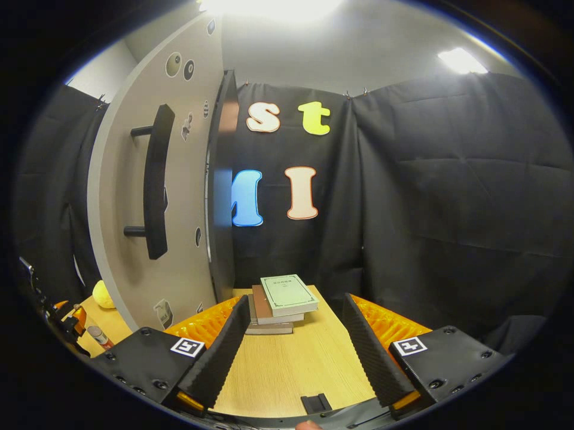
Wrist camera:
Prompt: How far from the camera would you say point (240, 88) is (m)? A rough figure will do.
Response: 0.87 m

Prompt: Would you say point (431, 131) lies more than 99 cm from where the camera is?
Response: no

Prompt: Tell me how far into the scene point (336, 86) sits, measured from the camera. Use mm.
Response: 1068 mm

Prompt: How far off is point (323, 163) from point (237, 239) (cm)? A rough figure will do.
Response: 66 cm

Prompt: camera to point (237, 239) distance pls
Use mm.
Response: 907 mm

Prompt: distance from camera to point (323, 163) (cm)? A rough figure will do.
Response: 103 cm

